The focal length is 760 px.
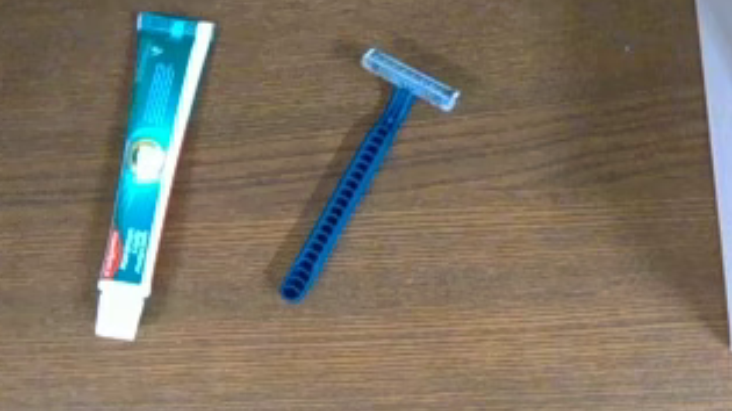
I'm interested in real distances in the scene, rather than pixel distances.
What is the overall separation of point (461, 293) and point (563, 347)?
0.049 m

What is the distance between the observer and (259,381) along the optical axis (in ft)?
1.056

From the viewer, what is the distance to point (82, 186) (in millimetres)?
341

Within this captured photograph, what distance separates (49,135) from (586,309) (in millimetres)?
252

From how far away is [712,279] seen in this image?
319mm

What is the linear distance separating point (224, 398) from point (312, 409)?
3.8cm

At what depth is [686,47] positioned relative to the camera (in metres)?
0.337

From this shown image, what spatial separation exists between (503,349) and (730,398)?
97 mm

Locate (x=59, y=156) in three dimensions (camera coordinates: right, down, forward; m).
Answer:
(-0.139, -0.022, 0.345)

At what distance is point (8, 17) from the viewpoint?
35.8 centimetres

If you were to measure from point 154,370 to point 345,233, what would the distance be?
10.1cm

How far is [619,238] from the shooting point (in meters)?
0.324

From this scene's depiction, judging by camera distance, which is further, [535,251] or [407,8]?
[407,8]

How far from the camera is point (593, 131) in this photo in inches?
13.11

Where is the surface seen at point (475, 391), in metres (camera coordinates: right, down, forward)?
(0.046, 0.079, 0.316)

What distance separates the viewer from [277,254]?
33.1 cm

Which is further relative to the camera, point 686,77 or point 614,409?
point 686,77

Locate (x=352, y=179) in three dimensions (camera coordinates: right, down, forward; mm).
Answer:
(-6, -11, 327)

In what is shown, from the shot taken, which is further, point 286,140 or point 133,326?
point 286,140

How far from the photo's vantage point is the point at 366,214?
332 millimetres

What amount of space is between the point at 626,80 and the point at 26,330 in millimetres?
288
